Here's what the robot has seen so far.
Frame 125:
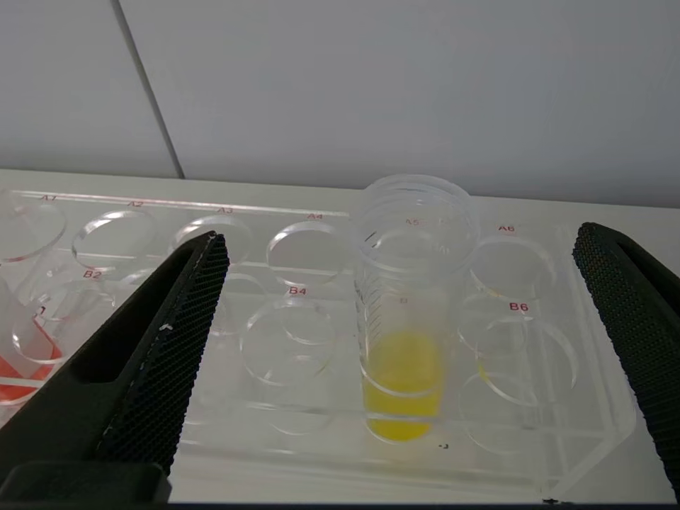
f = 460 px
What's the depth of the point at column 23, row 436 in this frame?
The camera is 68 mm from the point at column 23, row 436.
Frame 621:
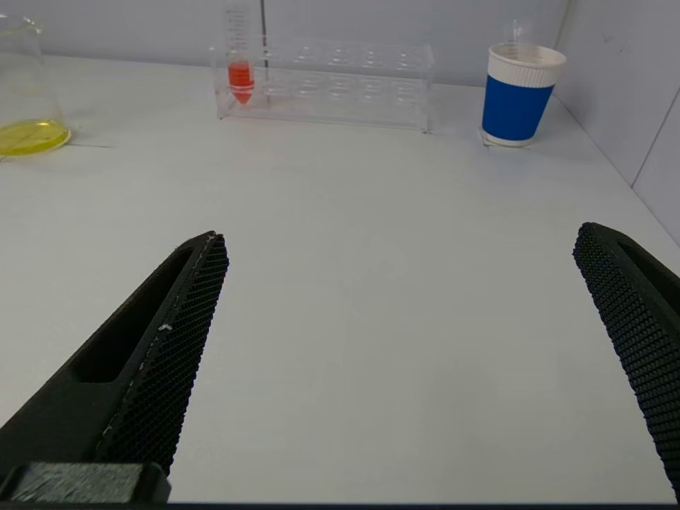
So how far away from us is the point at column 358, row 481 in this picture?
Maybe 210 mm.
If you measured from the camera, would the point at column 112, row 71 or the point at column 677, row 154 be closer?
The point at column 677, row 154 is closer.
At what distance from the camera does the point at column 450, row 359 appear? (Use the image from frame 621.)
It's 266 mm away.
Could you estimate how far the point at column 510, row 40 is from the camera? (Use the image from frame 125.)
About 235 mm from the camera.
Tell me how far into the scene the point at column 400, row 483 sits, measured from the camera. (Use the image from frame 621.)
Depth: 209 mm.
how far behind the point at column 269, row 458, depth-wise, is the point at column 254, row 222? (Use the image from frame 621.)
Around 151 mm deeper.
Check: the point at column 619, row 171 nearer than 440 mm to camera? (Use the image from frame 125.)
yes
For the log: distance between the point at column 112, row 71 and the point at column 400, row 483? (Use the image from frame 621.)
Approximately 648 mm.
